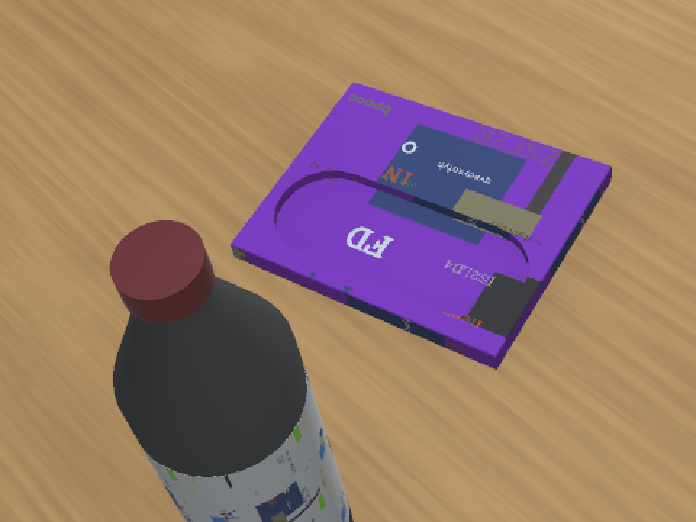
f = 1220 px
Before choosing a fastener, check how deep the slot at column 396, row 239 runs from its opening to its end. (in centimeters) 0.6
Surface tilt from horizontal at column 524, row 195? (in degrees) 0
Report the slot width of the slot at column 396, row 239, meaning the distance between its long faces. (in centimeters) 5.4
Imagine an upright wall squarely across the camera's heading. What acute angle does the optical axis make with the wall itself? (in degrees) 37
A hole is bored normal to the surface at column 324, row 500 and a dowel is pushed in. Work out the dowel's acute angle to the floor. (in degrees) 0
